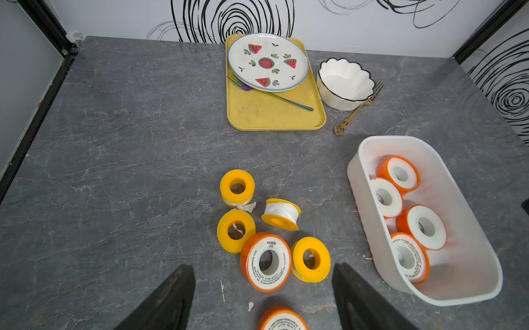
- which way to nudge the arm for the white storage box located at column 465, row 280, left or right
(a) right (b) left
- (a) right
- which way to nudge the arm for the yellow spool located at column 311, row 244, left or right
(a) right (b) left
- (a) right
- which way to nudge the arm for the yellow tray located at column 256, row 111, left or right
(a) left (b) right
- (a) left
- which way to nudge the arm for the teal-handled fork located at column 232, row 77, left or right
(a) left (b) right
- (a) left
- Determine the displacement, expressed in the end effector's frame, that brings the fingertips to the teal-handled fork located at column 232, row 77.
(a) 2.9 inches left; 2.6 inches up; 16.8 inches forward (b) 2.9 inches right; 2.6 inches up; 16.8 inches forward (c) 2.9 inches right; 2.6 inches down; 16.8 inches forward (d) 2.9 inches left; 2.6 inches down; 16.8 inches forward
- (a) 2.9 inches left; 2.6 inches up; 16.8 inches forward
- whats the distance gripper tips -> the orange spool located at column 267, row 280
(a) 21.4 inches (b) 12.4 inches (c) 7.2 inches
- (c) 7.2 inches
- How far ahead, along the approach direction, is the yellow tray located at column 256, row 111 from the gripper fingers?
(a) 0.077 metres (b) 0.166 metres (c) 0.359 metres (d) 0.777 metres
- (c) 0.359 metres
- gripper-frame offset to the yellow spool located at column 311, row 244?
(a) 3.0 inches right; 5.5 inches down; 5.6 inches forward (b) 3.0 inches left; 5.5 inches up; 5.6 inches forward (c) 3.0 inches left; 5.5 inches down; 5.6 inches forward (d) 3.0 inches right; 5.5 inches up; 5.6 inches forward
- (a) 3.0 inches right; 5.5 inches down; 5.6 inches forward
